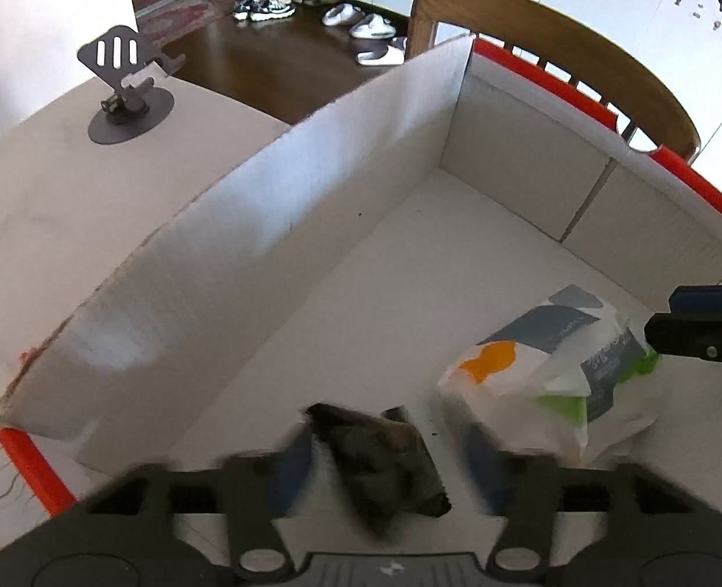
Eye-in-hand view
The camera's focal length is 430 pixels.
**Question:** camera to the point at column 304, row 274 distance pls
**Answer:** 8.8 inches

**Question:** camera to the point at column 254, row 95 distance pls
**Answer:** 60.4 inches

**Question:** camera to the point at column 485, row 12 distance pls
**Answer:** 20.0 inches

